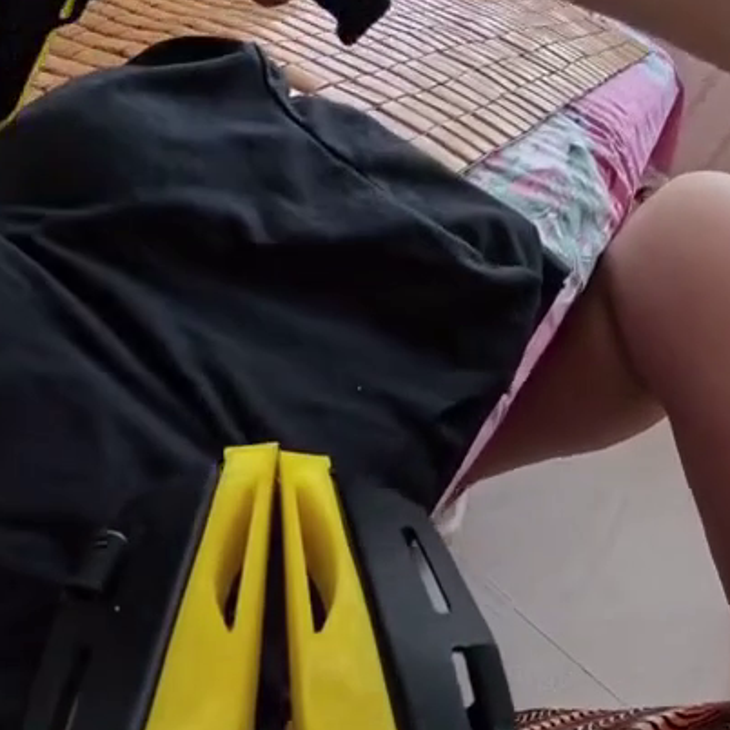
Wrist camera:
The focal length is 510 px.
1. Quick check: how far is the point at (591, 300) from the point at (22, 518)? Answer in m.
0.392
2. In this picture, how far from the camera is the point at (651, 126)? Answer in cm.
58.2
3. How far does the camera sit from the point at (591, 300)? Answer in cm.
38.2
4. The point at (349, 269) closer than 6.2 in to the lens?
Nope.
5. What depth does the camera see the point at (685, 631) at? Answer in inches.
31.4
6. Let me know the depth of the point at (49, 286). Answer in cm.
19.2
